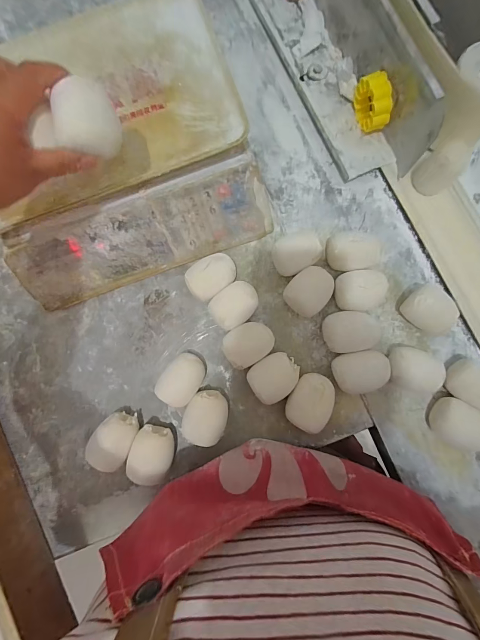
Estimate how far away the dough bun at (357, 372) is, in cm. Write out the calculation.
Opposite edges: (331, 371), (391, 371)
True size ≈ 7.4 cm
Size in the image = 391 - 331 = 60 px
Focal length ≈ 310 px
Depth = focal length · true size / size in the image = 310 · 7.4 / 60 = 38.2 cm
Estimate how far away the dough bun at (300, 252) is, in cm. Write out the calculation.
Opposite edges: (273, 264), (319, 239)
True size ≈ 6.8 cm
Size in the image = √((319 - 273)² + (264 - 239)²) = 52 px
Depth = focal length · true size / size in the image = 310 · 6.8 / 52 = 40.5 cm
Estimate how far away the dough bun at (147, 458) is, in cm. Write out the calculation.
Opposite edges: (150, 423), (150, 487)
True size ≈ 7.8 cm
Size in the image = 487 - 423 = 64 px
Depth = focal length · true size / size in the image = 310 · 7.8 / 64 = 37.8 cm
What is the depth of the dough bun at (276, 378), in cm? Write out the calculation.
Opposite edges: (255, 396), (299, 365)
True size ≈ 6.6 cm
Size in the image = √((299 - 255)² + (396 - 365)²) = 54 px
Depth = focal length · true size / size in the image = 310 · 6.6 / 54 = 37.9 cm
